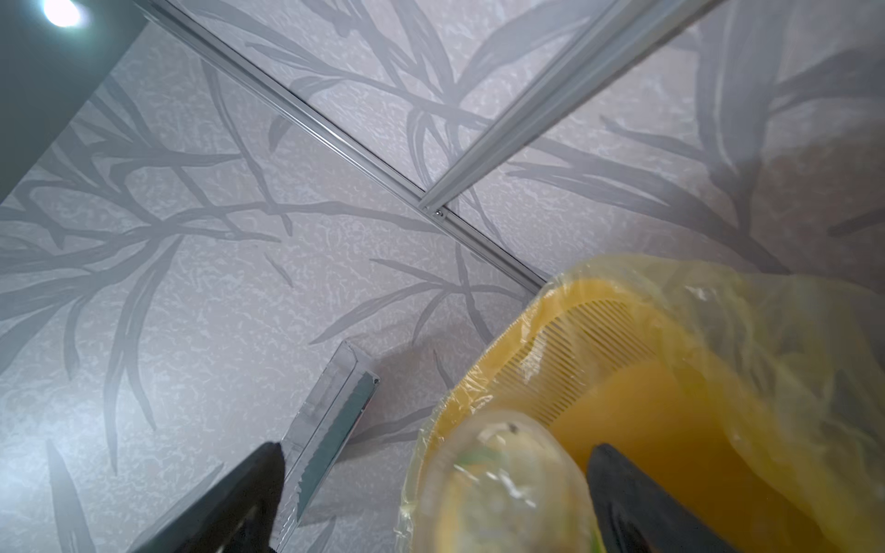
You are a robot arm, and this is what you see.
**What's the lateral misalignment of the bin at <622, 383> relative to the jaws?**
176 mm to the right

**What forward advance puts the fingertips level with the bin at <622, 383>?**
approximately 147 mm

